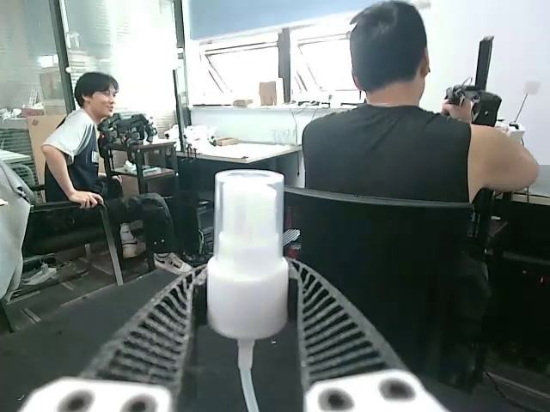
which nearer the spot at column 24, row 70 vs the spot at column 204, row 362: spot at column 204, row 362
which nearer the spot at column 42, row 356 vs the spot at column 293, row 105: spot at column 42, row 356
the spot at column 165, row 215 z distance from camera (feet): 6.9
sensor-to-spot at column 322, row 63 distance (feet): 7.6
